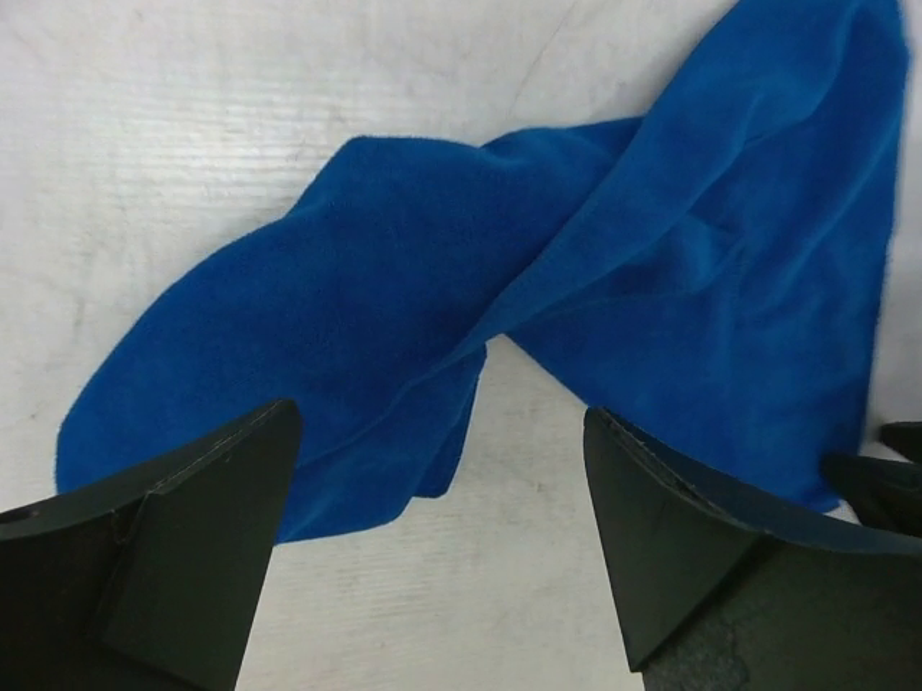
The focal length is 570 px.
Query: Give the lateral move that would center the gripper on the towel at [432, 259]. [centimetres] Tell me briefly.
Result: Roughly 0.7 centimeters to the left for the towel at [432, 259].
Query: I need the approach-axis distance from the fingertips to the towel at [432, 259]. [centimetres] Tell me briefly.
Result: 9.1 centimeters or so.
